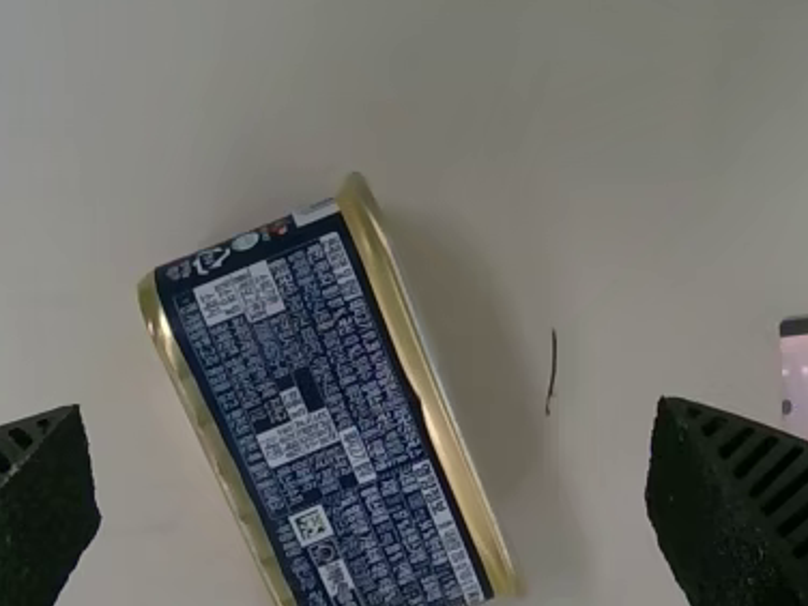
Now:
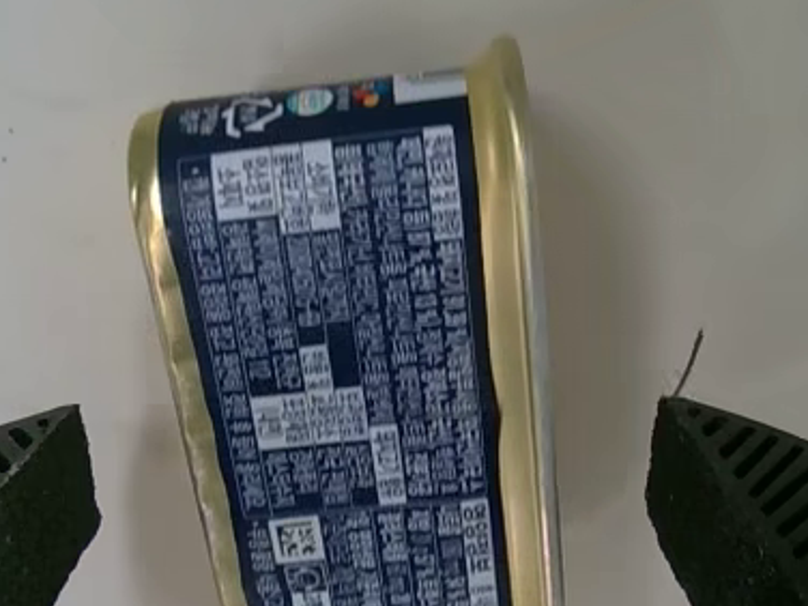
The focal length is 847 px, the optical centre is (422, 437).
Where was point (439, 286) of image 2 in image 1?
[356, 328]
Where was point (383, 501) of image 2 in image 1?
[361, 481]
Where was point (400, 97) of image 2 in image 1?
[300, 224]
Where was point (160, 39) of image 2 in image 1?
[128, 241]
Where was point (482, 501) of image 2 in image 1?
[425, 461]
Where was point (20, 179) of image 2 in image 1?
[50, 360]
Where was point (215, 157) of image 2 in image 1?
[196, 289]
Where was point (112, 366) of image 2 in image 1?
[143, 478]
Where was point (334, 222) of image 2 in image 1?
[280, 307]
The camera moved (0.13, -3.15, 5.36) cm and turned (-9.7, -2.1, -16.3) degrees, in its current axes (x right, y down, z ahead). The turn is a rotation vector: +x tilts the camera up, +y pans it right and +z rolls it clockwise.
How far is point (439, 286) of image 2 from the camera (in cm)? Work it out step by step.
Match in image 1: (356, 328)
Lens distortion: small
With the camera's turn undone = (356, 328) rotated by (9.7, 2.1, 16.3) degrees = (440, 169)
Shift in y = 169 - 286 = -117 px
Pixels from centre = 169 - 437 = -268 px
Depth = (focal length * move down - pixels from centre * move ahead) / shift = (847 * (-3.15) - (-268) * 5.36) / (-117) = (-2668.05 - (-1436.48)) / (-117) = -1231.57 / (-117) = 10.5 cm
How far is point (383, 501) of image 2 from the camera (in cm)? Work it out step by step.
Match in image 1: (361, 481)
Lens distortion: small
With the camera's turn undone = (361, 481) rotated by (9.7, 2.1, 16.3) degrees = (402, 324)
Shift in y = 324 - 501 = -177 px
Pixels from centre = 324 - 437 = -113 px
Depth = (focal length * move down - pixels from centre * move ahead) / shift = (847 * (-3.15) - (-113) * 5.36) / (-177) = (-2668.05 - (-605.68)) / (-177) = -2062.37 / (-177) = 11.7 cm
